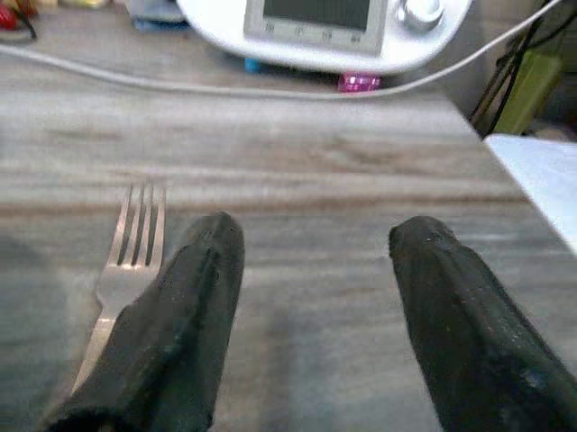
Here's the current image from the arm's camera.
Is it the point at (x=143, y=57) or the point at (x=178, y=144) that's closer to the camera?
=> point at (x=178, y=144)
Please determine how far apart the point at (x=205, y=227) and the point at (x=306, y=105) are. (in centimetres) Leave out the unit.
=> 21.4
Can the camera see the fork right now? Reply YES or NO.
=> YES
